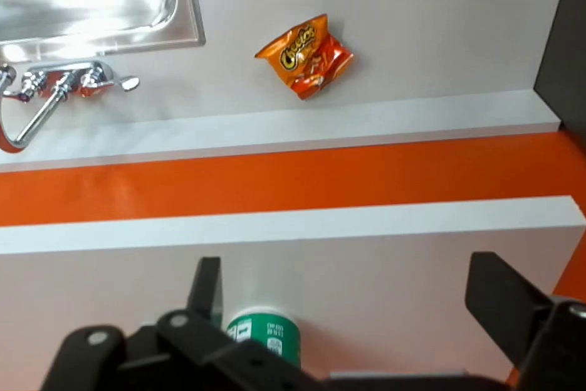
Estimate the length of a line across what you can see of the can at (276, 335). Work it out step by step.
Actual span ~ 5.1 cm
Opposite edges: (236, 318), (300, 345)
Span in pixels = sqrt((300 - 236)**2 + (345 - 318)**2) = 69 px
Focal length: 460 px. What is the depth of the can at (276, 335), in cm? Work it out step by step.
Distance = focal length * actual span / span in pixels = 460 * 5.1 / 69 = 34.0 cm
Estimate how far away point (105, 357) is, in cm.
10.1
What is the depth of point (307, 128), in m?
0.739
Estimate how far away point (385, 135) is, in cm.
70.5
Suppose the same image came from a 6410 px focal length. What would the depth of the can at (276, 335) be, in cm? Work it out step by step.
Distance = focal length * actual span / span in pixels = 6410 * 5.1 / 69 = 473.8 cm
